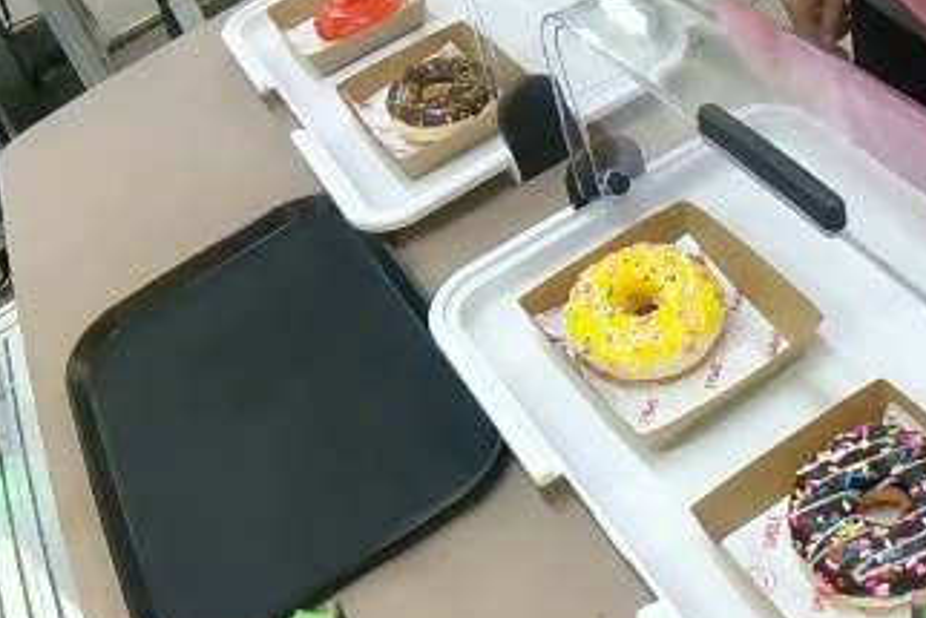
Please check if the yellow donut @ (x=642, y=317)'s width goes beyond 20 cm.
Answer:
no
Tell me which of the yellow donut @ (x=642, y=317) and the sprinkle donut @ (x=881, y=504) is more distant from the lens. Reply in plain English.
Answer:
The yellow donut, I'd say.
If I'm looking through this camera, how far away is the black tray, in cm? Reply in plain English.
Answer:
About 66.2 cm from the camera.
